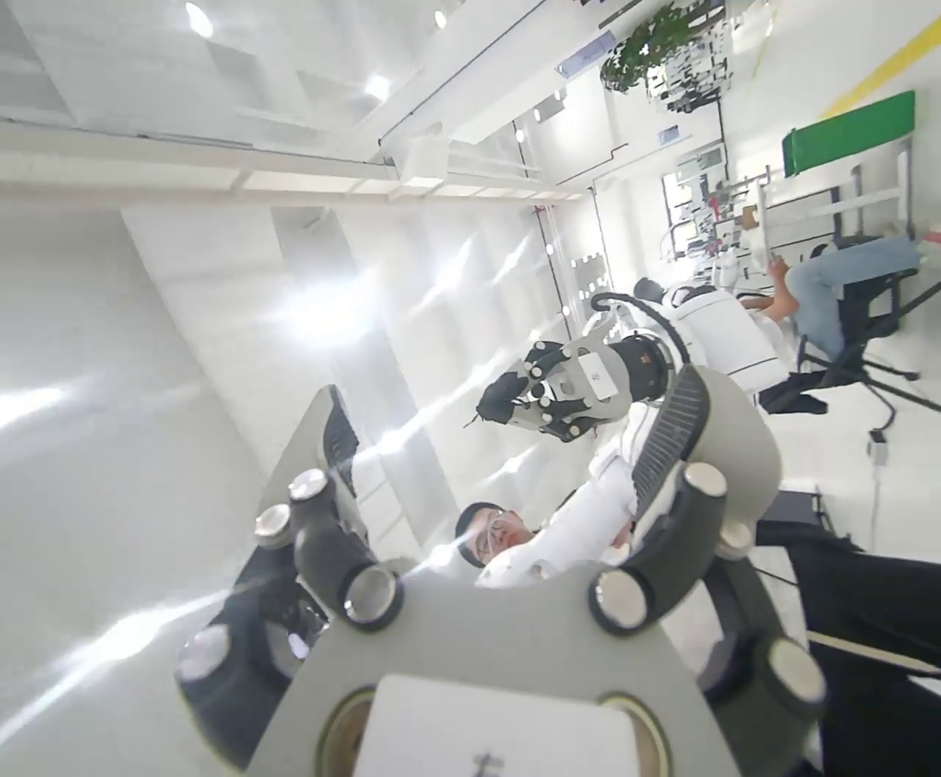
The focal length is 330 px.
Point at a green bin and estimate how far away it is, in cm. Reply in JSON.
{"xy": [880, 122], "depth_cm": 171.4}
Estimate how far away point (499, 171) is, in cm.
1089.0
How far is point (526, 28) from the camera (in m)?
4.974
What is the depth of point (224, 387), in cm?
601.2
